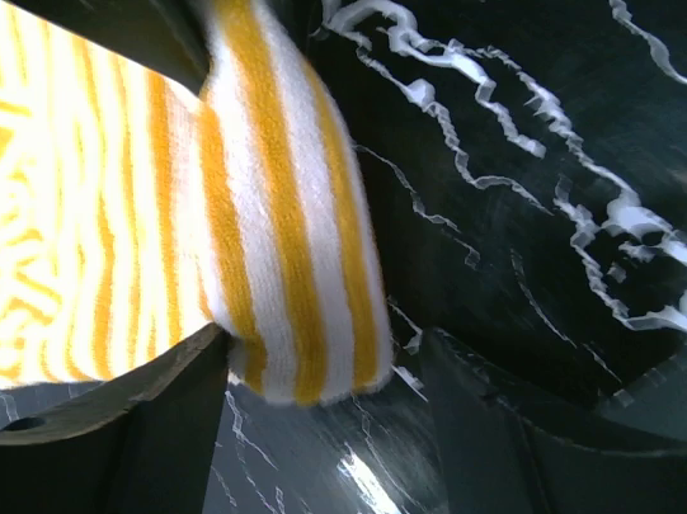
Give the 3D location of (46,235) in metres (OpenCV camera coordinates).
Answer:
(-0.130, -0.009, 0.213)

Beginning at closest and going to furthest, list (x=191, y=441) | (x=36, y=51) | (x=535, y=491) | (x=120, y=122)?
(x=535, y=491) → (x=191, y=441) → (x=120, y=122) → (x=36, y=51)

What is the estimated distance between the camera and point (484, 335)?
0.145m

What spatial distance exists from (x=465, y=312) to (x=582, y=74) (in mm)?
72

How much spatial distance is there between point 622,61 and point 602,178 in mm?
30

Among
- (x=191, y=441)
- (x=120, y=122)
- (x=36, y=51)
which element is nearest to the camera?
(x=191, y=441)

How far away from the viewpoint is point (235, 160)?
0.404ft

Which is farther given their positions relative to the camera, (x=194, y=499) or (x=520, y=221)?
(x=520, y=221)

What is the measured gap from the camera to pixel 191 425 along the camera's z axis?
0.109 metres

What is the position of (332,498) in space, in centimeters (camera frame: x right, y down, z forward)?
(-0.4, 8.5, 17.1)

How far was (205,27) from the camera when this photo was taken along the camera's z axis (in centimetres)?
11.7

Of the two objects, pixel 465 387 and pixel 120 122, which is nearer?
pixel 465 387

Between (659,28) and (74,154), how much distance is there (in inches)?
8.26

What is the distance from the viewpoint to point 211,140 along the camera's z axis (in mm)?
125

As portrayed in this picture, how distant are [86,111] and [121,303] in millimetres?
82

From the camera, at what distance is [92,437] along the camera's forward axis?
2.59 inches

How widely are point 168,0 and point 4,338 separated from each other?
7.36 inches

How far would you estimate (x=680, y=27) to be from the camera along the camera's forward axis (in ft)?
0.403

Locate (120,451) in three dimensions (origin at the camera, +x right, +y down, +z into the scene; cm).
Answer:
(-3.4, 2.9, 7.3)

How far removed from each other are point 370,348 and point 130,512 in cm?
7.7

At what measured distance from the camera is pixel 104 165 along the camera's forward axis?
0.650 ft

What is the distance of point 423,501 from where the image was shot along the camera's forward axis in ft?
0.506

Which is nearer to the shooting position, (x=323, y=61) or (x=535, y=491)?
(x=535, y=491)
